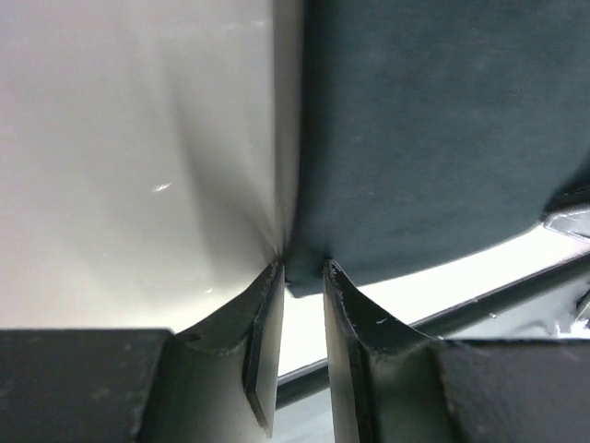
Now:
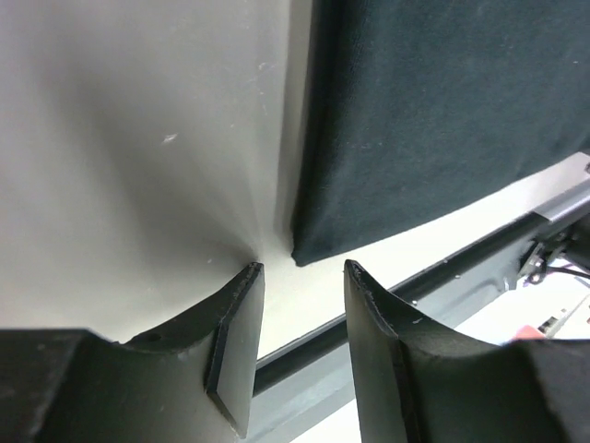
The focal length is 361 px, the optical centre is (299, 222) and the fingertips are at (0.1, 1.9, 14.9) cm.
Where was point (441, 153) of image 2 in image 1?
[449, 200]
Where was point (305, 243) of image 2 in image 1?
[299, 274]
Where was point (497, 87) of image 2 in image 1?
[514, 134]
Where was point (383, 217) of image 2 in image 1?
[384, 258]
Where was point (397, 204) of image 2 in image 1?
[400, 247]
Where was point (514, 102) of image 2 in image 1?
[540, 148]
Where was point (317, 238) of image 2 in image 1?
[309, 272]
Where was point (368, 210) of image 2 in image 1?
[365, 252]
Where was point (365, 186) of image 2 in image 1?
[359, 230]
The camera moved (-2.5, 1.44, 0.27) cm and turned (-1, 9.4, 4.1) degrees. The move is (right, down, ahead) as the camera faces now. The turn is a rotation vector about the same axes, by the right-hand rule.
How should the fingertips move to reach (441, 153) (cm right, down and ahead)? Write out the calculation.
In image 1: (449, 200)
Lens distortion: small
Without the rotation = (449, 200) rotated by (1, -9.4, -4.1) degrees = (382, 187)
Disparity in x = 382 - 441 = -59 px
Pixels from centre = 382 - 299 = 83 px
Depth = (focal length · move right - pixels from centre · move ahead) / disparity = (361 · (-2.5) - 83 · 0.27) / (-59) = (-902.5 - 22.41) / (-59) = -924.91 / (-59) = 15.7 cm
Right of the camera = (x - centre x) · depth / focal length = (441 - 299) · 15.7 / 361 = 6.2 cm
Down from the camera = (y - centre y) · depth / focal length = (153 - 222) · 15.7 / 361 = -3.0 cm
From the fingertips = (right, down, depth) - fingertips = (6.2, -3.0, 15.7) - (0.1, 1.9, 14.9) = (6.1, -4.9, 0.8) cm
Between the fingers? no
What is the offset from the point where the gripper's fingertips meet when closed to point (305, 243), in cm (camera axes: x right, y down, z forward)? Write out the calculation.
In image 1: (299, 274)
Lens distortion: small
Without the rotation = (299, 274) rotated by (1, -9.4, -4.1) degrees = (243, 270)
Disparity in x = 243 - 305 = -62 px
Pixels from centre = 243 - 299 = -56 px
Depth = (focal length · move right - pixels from centre · move ahead) / disparity = (361 · (-2.5) - (-56) · 0.27) / (-62) = (-902.5 - (-15.12)) / (-62) = -887.38 / (-62) = 14.3 cm
Right of the camera = (x - centre x) · depth / focal length = (305 - 299) · 14.3 / 361 = 0.2 cm
Down from the camera = (y - centre y) · depth / focal length = (243 - 222) · 14.3 / 361 = 0.8 cm
From the fingertips = (right, down, depth) - fingertips = (0.2, 0.8, 14.3) - (0.1, 1.9, 14.9) = (0.1, -1.1, -0.6) cm
Between the fingers? maybe
